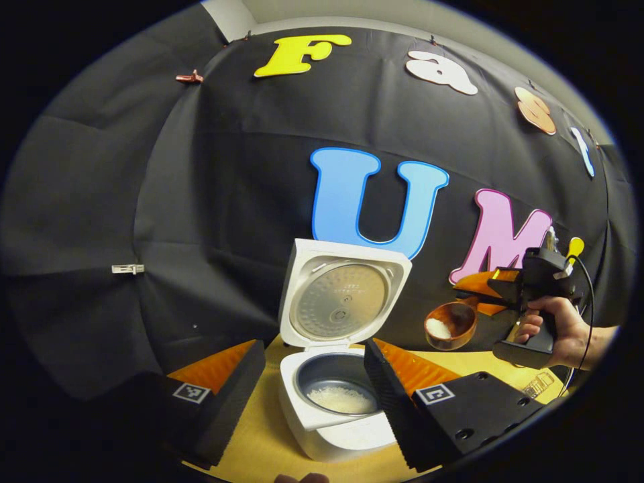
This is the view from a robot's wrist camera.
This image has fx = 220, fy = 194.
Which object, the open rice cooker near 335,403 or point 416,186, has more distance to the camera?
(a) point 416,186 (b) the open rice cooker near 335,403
a
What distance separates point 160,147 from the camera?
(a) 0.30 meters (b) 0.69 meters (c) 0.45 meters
c
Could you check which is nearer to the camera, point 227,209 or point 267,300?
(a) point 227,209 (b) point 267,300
a
